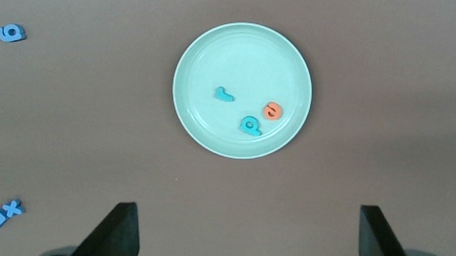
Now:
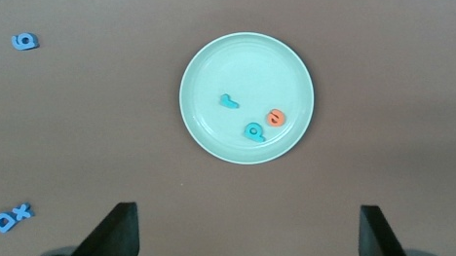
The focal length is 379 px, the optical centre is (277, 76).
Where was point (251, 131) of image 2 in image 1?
[247, 125]
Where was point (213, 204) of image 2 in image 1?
[209, 200]
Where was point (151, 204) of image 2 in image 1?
[145, 200]
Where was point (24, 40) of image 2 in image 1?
[11, 31]
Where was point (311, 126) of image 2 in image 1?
[309, 119]
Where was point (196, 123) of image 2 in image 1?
[190, 116]
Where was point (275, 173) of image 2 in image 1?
[272, 168]
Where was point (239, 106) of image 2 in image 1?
[234, 99]
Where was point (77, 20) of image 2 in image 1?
[65, 11]
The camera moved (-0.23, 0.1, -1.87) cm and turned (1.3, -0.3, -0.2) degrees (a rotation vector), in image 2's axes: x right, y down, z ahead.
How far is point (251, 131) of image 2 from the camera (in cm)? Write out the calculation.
Same point in image 1: (247, 125)
Lens distortion: small
Corrected for the turn = (247, 125) rotated by (-1.3, 0.3, 0.2) degrees = (249, 134)
Parallax in y = 134 − 131 = 3 px, too small to triangulate
Estimated depth ≈ 58.3 cm
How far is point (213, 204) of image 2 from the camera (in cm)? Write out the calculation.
Same point in image 1: (209, 200)
Lens distortion: small
Corrected for the turn = (209, 200) rotated by (-1.3, 0.3, 0.2) degrees = (210, 209)
Parallax in y = 209 − 204 = 5 px, too small to triangulate
Estimated depth ≈ 60.8 cm
